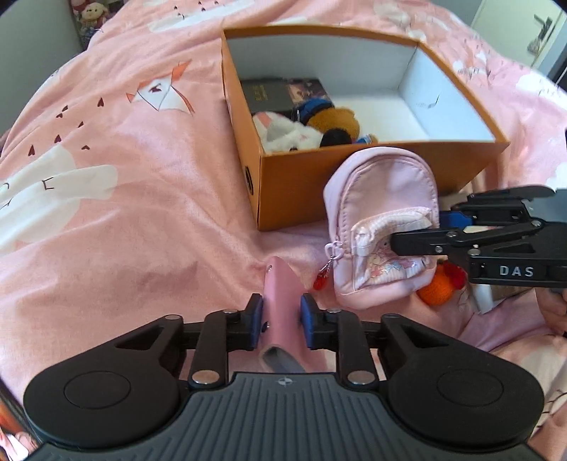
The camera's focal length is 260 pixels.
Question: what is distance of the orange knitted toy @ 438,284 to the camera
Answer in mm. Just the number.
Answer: 227

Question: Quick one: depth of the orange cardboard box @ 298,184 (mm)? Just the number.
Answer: 196

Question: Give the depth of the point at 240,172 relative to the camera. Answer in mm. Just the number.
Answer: 275

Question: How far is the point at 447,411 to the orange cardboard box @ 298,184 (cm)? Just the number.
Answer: 17.6

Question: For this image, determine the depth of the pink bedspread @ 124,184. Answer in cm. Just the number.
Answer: 20.0

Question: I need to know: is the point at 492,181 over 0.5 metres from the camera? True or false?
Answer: false

